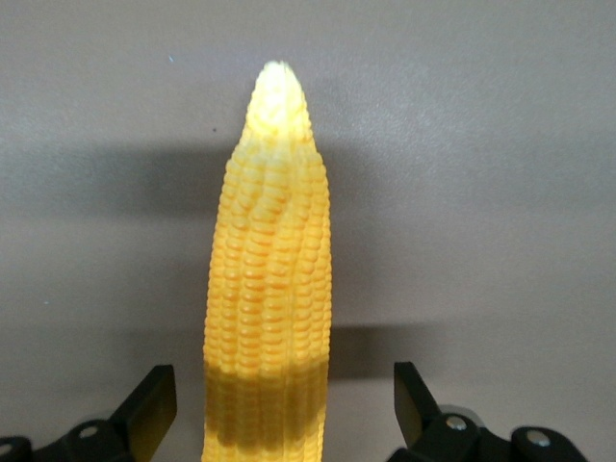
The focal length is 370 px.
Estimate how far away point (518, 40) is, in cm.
15.0
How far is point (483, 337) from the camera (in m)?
0.176
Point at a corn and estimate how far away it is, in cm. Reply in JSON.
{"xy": [268, 320], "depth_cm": 13.0}
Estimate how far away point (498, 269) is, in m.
0.169
